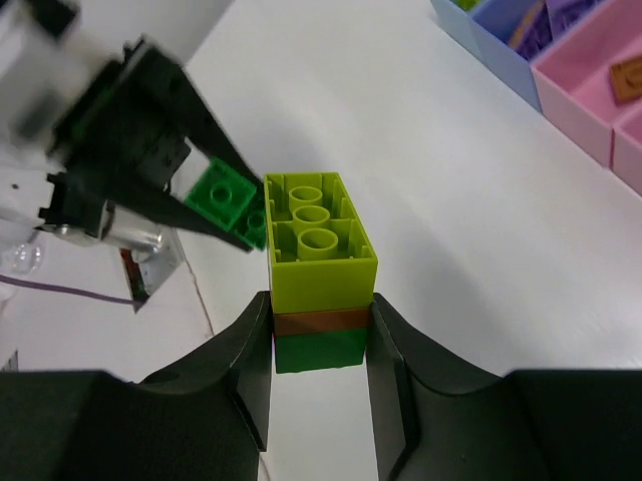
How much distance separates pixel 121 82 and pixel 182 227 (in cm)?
9.0

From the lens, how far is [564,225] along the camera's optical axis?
309 millimetres

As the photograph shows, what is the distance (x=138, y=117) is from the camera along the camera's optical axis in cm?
21.4

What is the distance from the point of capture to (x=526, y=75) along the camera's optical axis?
302mm

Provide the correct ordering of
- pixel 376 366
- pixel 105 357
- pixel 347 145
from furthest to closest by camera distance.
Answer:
1. pixel 105 357
2. pixel 347 145
3. pixel 376 366

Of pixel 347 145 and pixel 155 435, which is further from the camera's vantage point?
pixel 347 145

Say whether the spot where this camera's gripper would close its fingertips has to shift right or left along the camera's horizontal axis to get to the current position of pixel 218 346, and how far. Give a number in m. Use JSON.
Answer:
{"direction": "left", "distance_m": 0.023}

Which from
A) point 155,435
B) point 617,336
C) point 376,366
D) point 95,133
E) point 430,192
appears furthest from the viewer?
point 430,192

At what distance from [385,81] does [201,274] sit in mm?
343

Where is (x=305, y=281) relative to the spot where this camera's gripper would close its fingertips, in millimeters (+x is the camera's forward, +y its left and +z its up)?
(-32, 4, 11)

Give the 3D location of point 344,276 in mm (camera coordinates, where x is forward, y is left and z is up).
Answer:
(118, -5, -9)

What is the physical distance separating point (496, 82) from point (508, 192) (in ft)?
0.367

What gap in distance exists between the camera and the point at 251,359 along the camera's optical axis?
3.53 inches

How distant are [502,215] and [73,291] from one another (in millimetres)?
738

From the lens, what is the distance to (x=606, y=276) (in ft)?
0.939

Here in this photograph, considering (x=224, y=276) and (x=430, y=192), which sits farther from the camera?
(x=224, y=276)

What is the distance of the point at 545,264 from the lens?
311 mm

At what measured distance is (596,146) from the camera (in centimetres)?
28.6

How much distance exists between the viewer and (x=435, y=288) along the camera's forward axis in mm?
356

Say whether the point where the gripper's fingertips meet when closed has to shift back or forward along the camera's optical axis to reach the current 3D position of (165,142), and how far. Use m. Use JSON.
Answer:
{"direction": "forward", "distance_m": 0.100}

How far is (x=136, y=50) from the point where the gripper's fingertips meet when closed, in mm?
164

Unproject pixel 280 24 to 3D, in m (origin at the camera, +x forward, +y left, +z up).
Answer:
(0.574, 0.070, 0.324)

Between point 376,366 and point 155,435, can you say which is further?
point 376,366

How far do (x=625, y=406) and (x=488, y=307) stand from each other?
316 mm

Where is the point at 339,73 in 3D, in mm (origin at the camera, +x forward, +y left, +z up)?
(484, -14, 211)

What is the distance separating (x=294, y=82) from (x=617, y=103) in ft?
1.201

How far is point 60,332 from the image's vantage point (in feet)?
2.380
